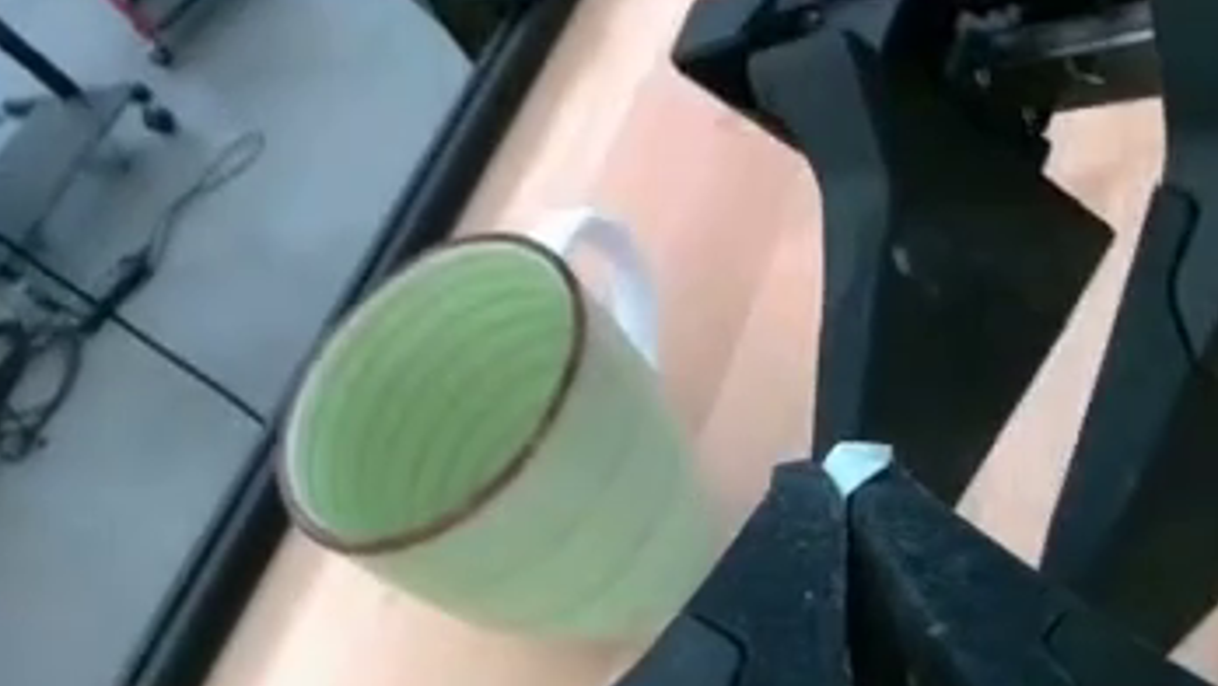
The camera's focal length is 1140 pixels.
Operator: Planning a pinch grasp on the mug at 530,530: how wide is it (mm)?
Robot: In reality, the mug at 530,530 is 92 mm wide.
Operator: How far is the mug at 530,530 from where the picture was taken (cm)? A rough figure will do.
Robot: From where the picture was taken, the mug at 530,530 is about 25 cm away.
